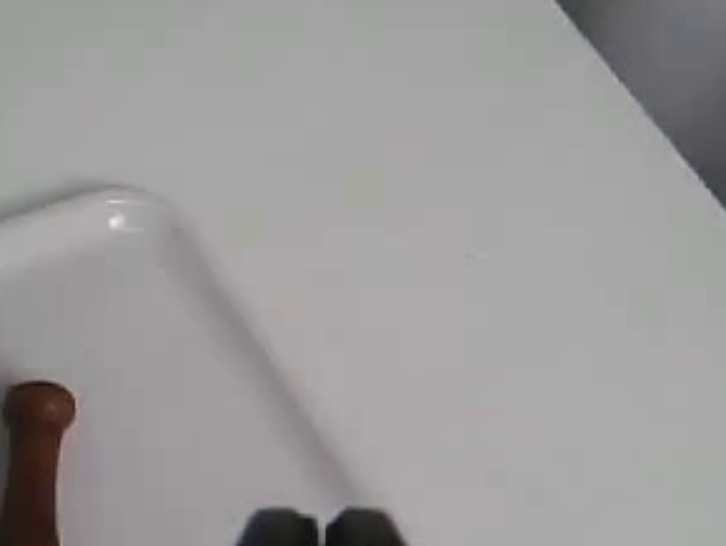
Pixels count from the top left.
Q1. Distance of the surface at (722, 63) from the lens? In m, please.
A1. 0.703 m from the camera.

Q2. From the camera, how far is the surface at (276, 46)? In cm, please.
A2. I'd estimate 57.7 cm.

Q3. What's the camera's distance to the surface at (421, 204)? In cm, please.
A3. About 55.4 cm from the camera.

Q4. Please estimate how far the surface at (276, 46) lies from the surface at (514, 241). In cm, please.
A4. Looks like 14.3 cm.

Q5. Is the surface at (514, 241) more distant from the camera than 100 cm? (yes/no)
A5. No.

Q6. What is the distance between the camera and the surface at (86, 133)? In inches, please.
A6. 20.1 in from the camera.

